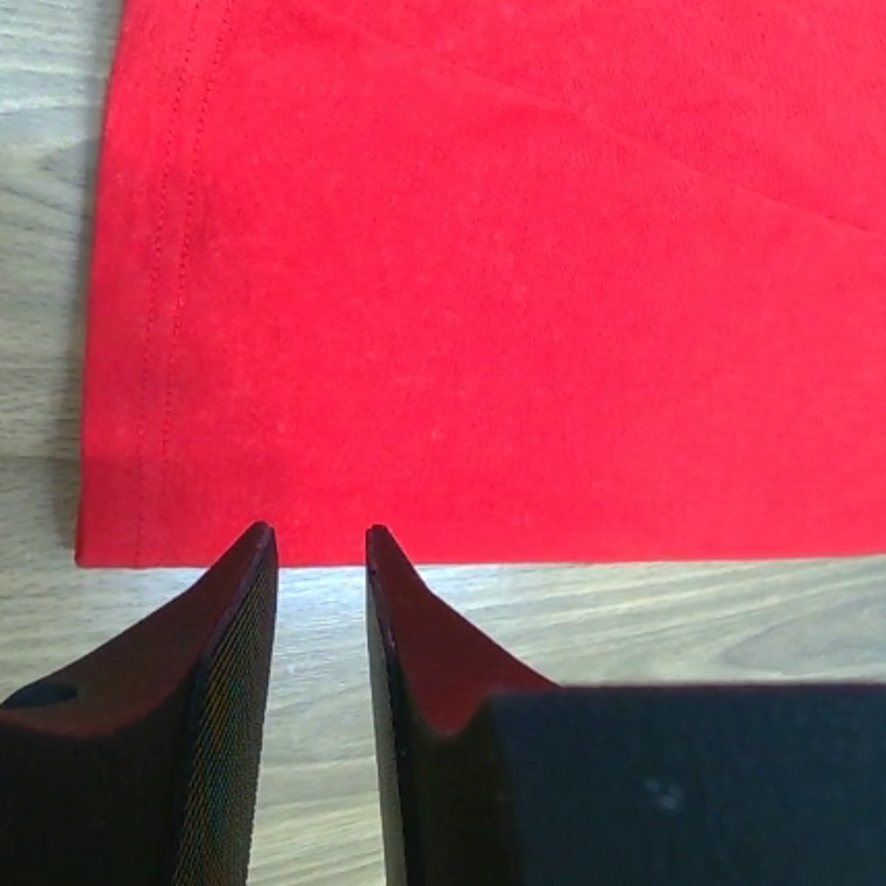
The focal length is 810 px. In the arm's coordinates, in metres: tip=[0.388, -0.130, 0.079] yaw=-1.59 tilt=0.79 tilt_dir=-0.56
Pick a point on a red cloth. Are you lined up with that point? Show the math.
Red cloth: pixel (517, 244)
Where the gripper would land if it went straight down: (214, 467)
Error right in the image ≈ 0.089 m
Error up in the image ≈ 0.054 m
Image right, in the arm's axes = (cos(yaw), sin(yaw)) = (cos(-1.59), sin(-1.59)) = (-0.019, -1.000)
Image up, in the arm's axes = (-sin(yaw), cos(yaw)) = (1.000, -0.019)
Move = error right · image right + error up · image up = 0.089 · (-0.019, -1.000) + 0.054 · (1.000, -0.019) = (0.052, -0.090) m
Goal = tip + move = (0.388, -0.130) + (0.052, -0.090) = (0.440, -0.220) m
Length of the move = √(0.052² + (-0.090)²) = 0.104 m
Lined up (within 0.02 m)? 0.104 ≥ 0.02, so no
